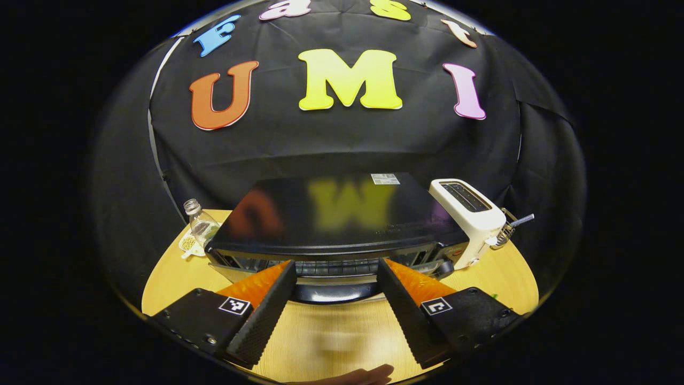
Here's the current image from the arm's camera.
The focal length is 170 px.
how far apart the white toaster located at <470, 214> and pixel <278, 87>
Roughly is fine. Tell me briefly.
Around 620 millimeters.

how far apart the black electric oven located at <336, 224> and pixel <477, 202>
Roughly is fine. Tell me briefly.
Around 296 millimeters.

how far apart pixel <428, 231> and pixel <404, 294>
Roughly is fine. Tell me briefly.
Around 104 millimeters.

how far apart pixel <443, 257> and pixel <352, 217>
Roughly is fine. Tell me briefly.
Around 122 millimeters.

